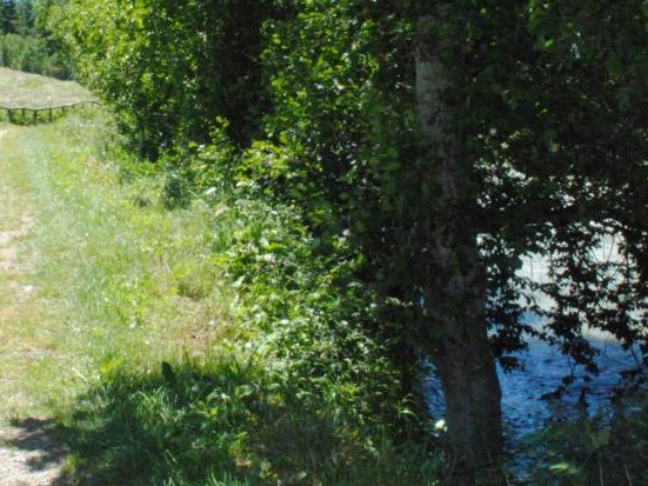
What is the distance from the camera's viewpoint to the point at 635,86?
4.44m

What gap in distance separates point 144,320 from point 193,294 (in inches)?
37.4

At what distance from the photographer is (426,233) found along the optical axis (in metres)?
6.37

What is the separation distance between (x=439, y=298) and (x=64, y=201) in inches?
418

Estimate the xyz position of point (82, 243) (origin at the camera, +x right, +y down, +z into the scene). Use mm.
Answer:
(-3244, 8, 11197)

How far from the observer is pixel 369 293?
22.7 feet

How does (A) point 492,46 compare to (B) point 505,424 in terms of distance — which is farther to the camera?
(B) point 505,424

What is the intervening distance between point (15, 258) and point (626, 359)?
26.7 feet

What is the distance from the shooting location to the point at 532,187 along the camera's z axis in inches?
269

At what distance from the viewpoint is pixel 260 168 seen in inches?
410

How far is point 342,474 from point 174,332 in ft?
10.3

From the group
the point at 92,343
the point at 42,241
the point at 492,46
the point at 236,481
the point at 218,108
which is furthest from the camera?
the point at 218,108

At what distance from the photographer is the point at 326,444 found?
18.1ft

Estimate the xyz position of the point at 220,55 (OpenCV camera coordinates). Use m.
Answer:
(-2.24, -4.05, 18.06)

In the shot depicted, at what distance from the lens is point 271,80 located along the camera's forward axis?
40.7ft

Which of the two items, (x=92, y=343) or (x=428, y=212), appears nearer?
(x=428, y=212)

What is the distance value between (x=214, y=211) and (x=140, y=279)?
2360 mm

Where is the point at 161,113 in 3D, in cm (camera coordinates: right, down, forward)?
(-422, -336, 2164)

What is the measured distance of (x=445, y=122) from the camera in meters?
6.18

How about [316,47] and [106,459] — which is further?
[316,47]

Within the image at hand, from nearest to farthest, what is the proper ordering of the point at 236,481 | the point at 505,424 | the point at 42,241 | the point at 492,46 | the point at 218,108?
1. the point at 236,481
2. the point at 492,46
3. the point at 505,424
4. the point at 42,241
5. the point at 218,108

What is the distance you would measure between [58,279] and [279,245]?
110 inches

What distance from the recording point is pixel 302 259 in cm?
844
